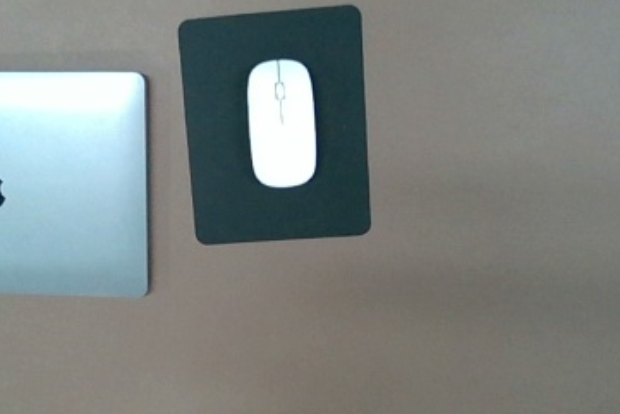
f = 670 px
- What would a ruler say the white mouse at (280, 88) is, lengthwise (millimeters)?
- I make the white mouse at (280, 88) about 112 millimeters.
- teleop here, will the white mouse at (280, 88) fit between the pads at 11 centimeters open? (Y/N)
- Y
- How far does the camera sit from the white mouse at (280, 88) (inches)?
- Roughly 23.1 inches.
